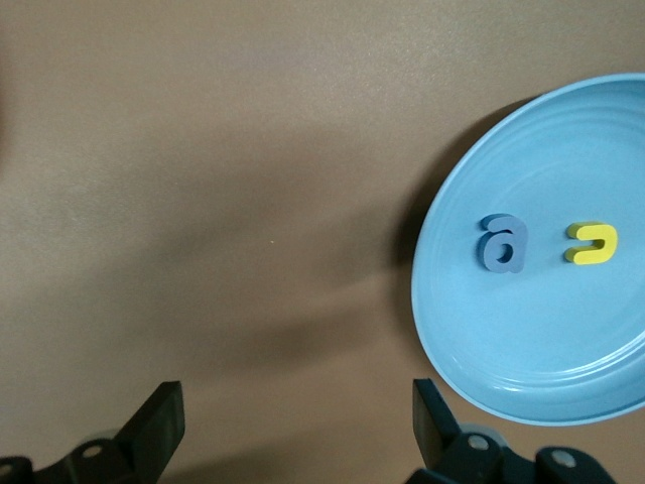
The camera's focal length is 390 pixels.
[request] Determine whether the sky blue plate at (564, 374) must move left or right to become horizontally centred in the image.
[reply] Left.
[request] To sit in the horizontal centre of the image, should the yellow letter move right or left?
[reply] Left.
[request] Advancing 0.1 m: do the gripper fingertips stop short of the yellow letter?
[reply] Nope.
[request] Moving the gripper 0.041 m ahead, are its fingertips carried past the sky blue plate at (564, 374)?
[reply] Nope.
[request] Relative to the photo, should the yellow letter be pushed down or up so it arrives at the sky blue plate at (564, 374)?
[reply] Down.
